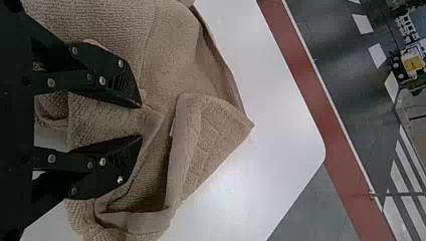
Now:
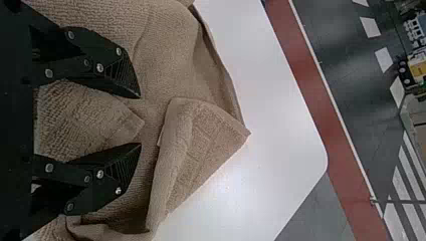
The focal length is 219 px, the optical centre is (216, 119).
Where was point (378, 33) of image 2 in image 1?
[370, 30]
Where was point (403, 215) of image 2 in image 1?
[402, 208]
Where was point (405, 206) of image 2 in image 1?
[404, 198]
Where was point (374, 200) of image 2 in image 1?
[373, 194]
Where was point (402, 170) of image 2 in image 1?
[399, 163]
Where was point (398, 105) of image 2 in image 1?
[393, 100]
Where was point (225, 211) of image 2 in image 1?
[231, 200]
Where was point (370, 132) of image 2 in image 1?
[366, 126]
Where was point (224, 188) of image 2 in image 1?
[229, 179]
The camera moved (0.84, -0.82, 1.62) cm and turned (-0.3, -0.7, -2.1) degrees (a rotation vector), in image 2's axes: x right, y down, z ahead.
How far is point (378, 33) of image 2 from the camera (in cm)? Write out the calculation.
Match in image 1: (370, 30)
Lens distortion: small
With the camera's turn undone = (370, 30) rotated by (0.3, 0.7, 2.1) degrees = (378, 34)
Shift in y = 34 - 33 = 1 px, too small to triangulate
Estimated depth ≈ 640.8 cm
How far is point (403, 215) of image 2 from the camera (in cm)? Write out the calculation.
Match in image 1: (402, 208)
Lens distortion: small
With the camera's turn undone = (402, 208) rotated by (0.3, 0.7, 2.1) degrees = (403, 214)
Shift in y = 214 - 215 = -1 px, too small to triangulate
Estimated depth ≈ 328.3 cm
